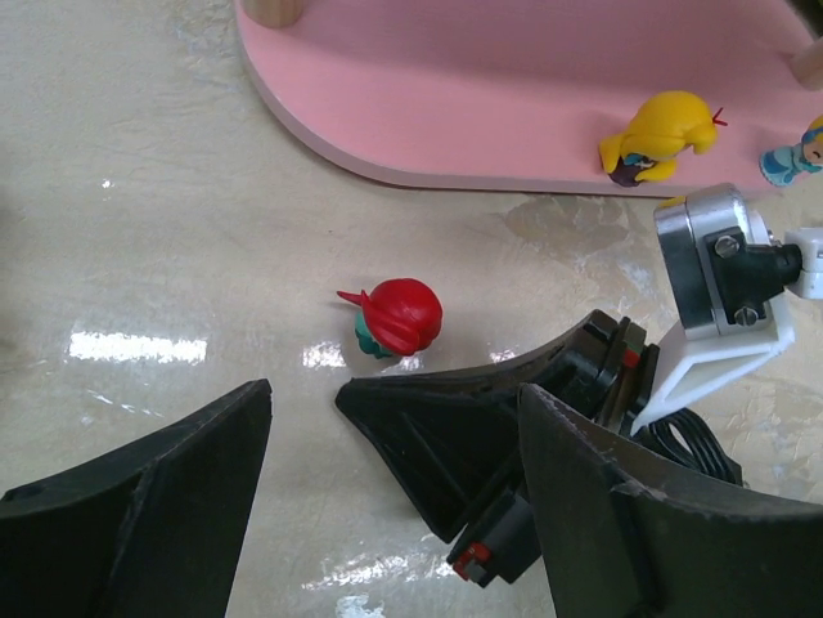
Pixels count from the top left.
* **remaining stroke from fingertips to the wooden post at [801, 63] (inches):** 10.6
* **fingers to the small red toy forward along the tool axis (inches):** 2.1
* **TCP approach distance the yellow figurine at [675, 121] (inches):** 5.5
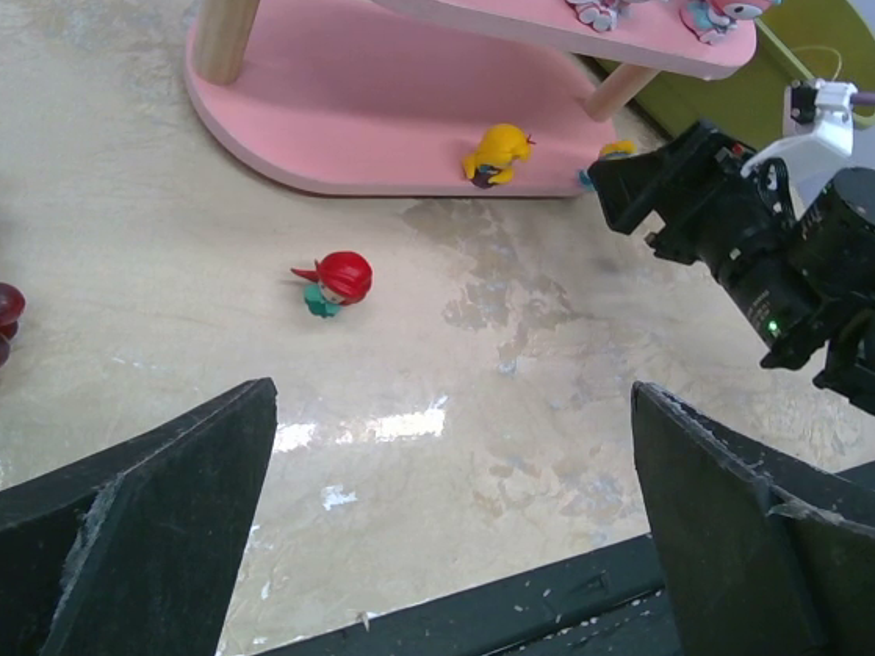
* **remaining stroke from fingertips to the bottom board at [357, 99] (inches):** 13.1
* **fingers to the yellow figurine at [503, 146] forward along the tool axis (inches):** 11.7
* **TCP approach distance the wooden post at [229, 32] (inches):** 11.0
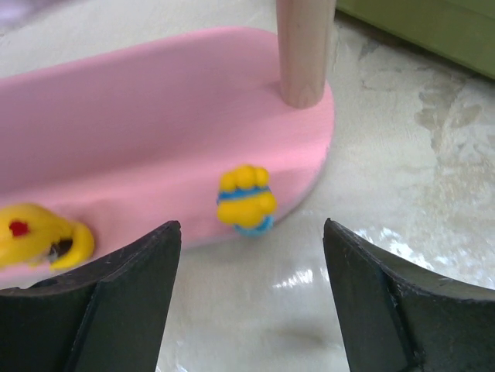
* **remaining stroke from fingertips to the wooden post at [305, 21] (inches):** 3.0
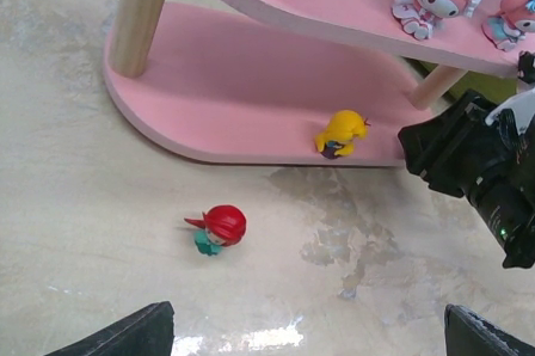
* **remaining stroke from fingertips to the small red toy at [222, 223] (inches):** 6.9
